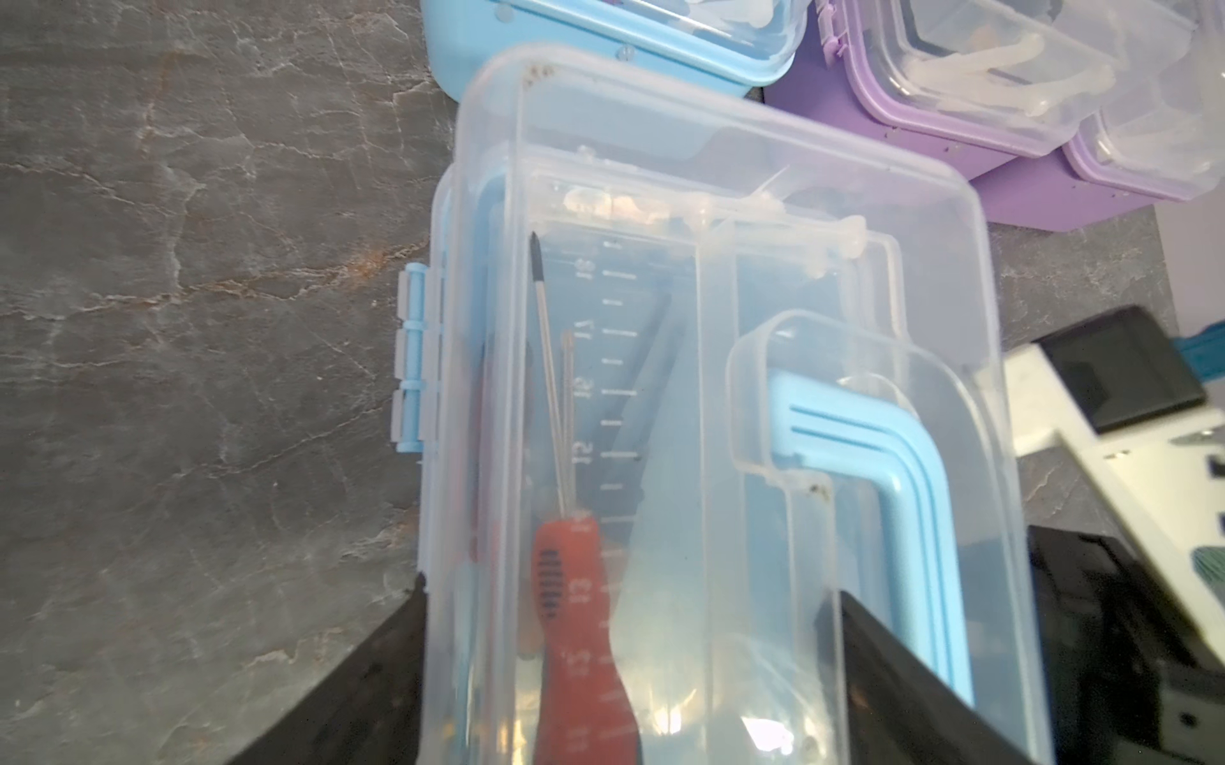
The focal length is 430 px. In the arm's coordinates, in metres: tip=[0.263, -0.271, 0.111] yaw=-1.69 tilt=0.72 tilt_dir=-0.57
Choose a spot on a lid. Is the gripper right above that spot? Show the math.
Lid: at (989, 72)
Where the gripper would land: (534, 539)
Offset right in the image ≈ 0.187 m
Offset up in the image ≈ 0.197 m
Image right, in the arm's axes = (cos(yaw), sin(yaw)) = (cos(-1.69), sin(-1.69)) = (-0.119, -0.993)
Image up, in the arm's axes = (-sin(yaw), cos(yaw)) = (0.993, -0.119)
Move = offset right × image right + offset up × image up = 0.187 × (-0.119, -0.993) + 0.197 × (0.993, -0.119) = (0.173, -0.209) m
Target = tip + move = (0.263, -0.271) + (0.173, -0.209) = (0.436, -0.480) m
Length of the move = √(0.173² + (-0.209)²) = 0.271 m
Lined up (within 0.02 m)? 0.271 ≥ 0.02, so no
